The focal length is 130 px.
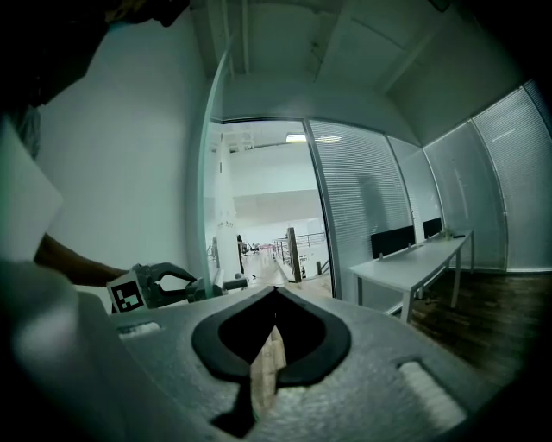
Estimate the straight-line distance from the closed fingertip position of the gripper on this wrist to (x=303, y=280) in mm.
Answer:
3079

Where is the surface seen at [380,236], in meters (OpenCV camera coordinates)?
(1.002, 0.148, 1.048)

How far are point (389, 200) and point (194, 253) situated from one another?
77.07 inches

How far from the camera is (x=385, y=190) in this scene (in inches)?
46.91

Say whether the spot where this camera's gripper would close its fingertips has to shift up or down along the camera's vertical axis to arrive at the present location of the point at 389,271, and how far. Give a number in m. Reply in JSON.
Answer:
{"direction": "down", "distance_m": 0.305}

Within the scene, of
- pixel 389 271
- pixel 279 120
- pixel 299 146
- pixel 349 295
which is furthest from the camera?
pixel 299 146

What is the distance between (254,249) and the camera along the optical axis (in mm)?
3203

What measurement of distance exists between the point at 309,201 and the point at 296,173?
30.54 inches

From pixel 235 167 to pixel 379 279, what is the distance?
10.051 ft

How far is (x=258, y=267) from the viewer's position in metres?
3.277

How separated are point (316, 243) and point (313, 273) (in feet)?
2.792

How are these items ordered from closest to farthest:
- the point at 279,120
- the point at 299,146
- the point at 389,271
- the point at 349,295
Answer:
the point at 389,271, the point at 349,295, the point at 279,120, the point at 299,146

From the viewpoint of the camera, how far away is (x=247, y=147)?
2712 millimetres

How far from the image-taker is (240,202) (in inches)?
118.63

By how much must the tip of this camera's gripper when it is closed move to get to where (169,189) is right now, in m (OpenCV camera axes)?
(-0.719, -0.265, 0.619)

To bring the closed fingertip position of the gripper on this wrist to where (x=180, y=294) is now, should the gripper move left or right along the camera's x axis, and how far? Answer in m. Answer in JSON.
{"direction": "left", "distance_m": 0.220}

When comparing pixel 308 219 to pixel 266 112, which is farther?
pixel 308 219

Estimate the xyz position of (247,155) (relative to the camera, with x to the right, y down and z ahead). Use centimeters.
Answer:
(-68.6, -152.6, 283.2)

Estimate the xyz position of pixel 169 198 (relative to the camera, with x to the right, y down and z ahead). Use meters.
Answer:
(-0.718, -0.152, 0.724)

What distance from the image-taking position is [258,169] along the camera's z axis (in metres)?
2.826

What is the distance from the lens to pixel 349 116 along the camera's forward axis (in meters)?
1.243

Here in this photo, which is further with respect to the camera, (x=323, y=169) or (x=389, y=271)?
(x=323, y=169)

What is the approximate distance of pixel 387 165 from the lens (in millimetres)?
1259

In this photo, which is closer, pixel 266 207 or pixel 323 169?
pixel 323 169

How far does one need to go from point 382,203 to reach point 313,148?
3.047ft

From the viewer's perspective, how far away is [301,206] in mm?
3204

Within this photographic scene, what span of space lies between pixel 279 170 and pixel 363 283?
2675 millimetres
